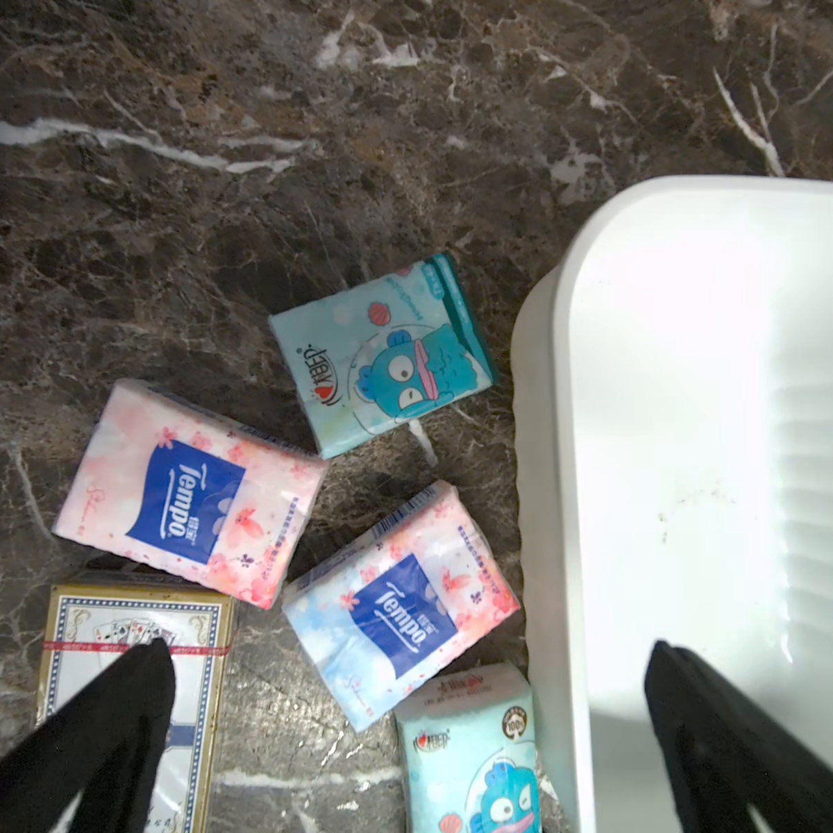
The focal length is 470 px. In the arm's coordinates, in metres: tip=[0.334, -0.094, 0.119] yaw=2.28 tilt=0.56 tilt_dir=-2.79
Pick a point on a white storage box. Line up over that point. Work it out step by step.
White storage box: at (734, 351)
Spot straight below the gripper: (375, 567)
Offset right in the image ~ 0.180 m
Offset up in the image ~ 0.083 m
Image right, in the arm's axes = (cos(yaw), sin(yaw)) = (cos(2.28), sin(2.28)) = (-0.651, 0.759)
Image up, in the arm's axes = (-sin(yaw), cos(yaw)) = (-0.759, -0.651)
Move = offset right * image right + offset up * image up = 0.180 * (-0.651, 0.759) + 0.083 * (-0.759, -0.651) = (-0.180, 0.083) m
New position = tip + move = (0.334, -0.094) + (-0.180, 0.083) = (0.154, -0.011) m
Distance to move = sqrt((-0.180)**2 + 0.083**2) = 0.198 m
Lined up already (within 0.02 m)? 0.198 >= 0.02, so no
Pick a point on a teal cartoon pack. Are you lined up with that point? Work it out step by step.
Teal cartoon pack: at (383, 348)
Spot straight below the gripper: (375, 567)
Offset right in the image ~ 0.002 m
Offset up in the image ~ 0.073 m
Image right, in the arm's axes = (cos(yaw), sin(yaw)) = (cos(2.28), sin(2.28)) = (-0.651, 0.759)
Image up, in the arm's axes = (-sin(yaw), cos(yaw)) = (-0.759, -0.651)
Move = offset right * image right + offset up * image up = 0.002 * (-0.651, 0.759) + 0.073 * (-0.759, -0.651) = (-0.057, -0.046) m
New position = tip + move = (0.334, -0.094) + (-0.057, -0.046) = (0.277, -0.140) m
Distance to move = sqrt((-0.057)**2 + (-0.046)**2) = 0.073 m
Lined up (within 0.02 m)? 0.073 >= 0.02, so no
